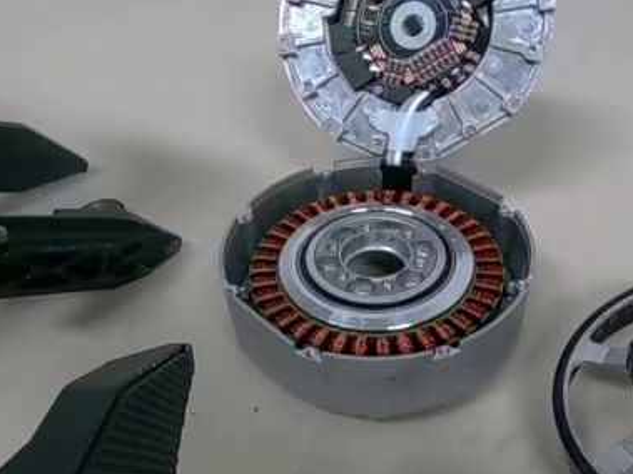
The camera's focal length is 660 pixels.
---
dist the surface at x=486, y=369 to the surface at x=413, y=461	32 mm.
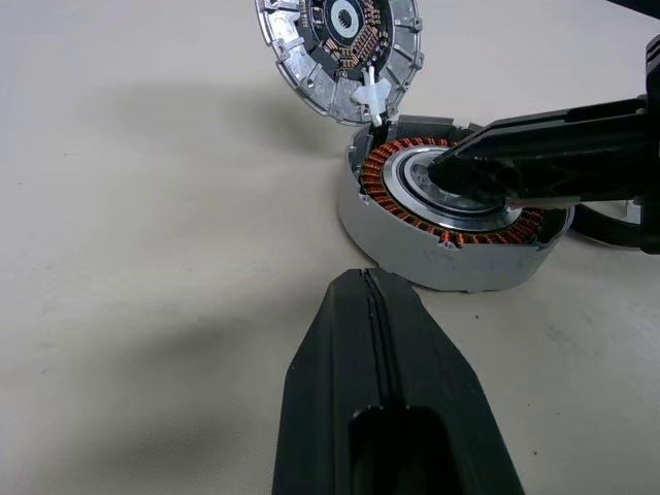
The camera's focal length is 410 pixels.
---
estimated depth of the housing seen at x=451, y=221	151 mm.
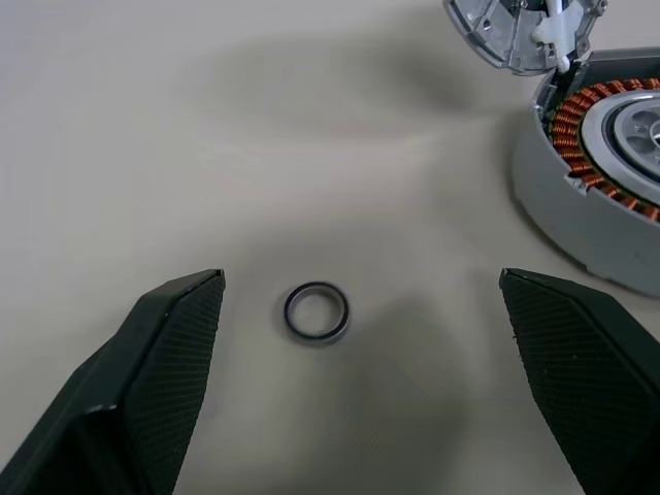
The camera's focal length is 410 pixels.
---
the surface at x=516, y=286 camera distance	93 mm.
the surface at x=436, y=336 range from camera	113 mm.
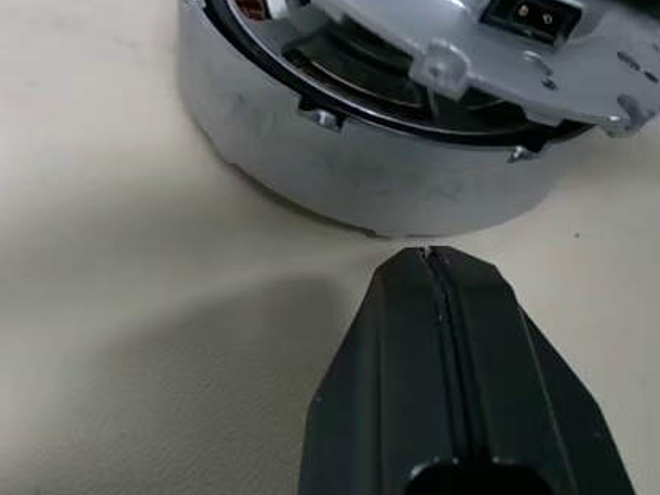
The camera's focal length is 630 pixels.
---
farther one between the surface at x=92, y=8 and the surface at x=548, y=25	The surface at x=92, y=8.
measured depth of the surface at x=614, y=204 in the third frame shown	105 mm.
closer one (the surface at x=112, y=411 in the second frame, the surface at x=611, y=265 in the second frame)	The surface at x=112, y=411 in the second frame.
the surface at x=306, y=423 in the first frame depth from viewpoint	183 mm.
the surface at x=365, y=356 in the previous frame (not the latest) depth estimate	111 mm.
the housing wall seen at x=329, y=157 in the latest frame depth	110 mm.
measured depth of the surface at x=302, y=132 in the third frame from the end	224 mm.
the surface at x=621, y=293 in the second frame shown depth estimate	166 mm.
